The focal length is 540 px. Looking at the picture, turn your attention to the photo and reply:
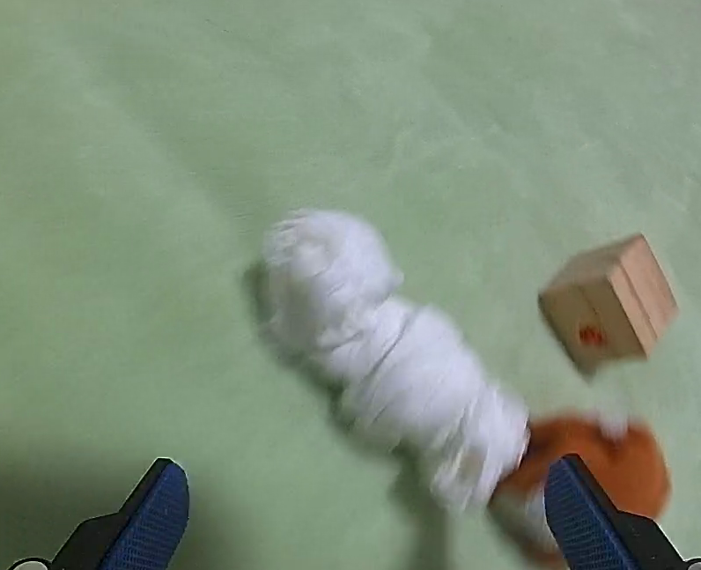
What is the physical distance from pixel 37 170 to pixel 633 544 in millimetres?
163

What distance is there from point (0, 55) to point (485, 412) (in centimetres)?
17.9

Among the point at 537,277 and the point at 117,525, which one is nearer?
the point at 117,525

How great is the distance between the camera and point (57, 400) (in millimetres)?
111

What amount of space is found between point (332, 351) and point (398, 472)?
1.64 inches

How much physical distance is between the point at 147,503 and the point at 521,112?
21.4 centimetres

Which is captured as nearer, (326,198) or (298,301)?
(298,301)

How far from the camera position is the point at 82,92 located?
0.471ft

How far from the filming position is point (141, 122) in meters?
0.15

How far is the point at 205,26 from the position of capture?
0.565 ft

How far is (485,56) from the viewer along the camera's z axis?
0.23 meters

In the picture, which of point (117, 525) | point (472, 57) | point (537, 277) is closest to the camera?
point (117, 525)

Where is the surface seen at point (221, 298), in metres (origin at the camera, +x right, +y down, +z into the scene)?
(-0.034, 0.003, 0.138)

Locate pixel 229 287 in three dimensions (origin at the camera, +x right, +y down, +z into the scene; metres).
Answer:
(-0.032, 0.000, 0.140)

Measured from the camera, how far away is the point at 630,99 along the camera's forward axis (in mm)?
287

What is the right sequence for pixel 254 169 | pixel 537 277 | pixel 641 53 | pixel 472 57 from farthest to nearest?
pixel 641 53
pixel 472 57
pixel 537 277
pixel 254 169

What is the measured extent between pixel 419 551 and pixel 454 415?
4.3 cm

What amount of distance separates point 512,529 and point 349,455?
58 mm

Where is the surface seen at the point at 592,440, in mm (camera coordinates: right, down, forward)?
(65, 41, 131)

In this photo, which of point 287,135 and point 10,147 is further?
point 287,135

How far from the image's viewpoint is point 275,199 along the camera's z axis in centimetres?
15.7

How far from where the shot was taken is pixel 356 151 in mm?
177

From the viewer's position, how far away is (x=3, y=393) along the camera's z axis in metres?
0.11
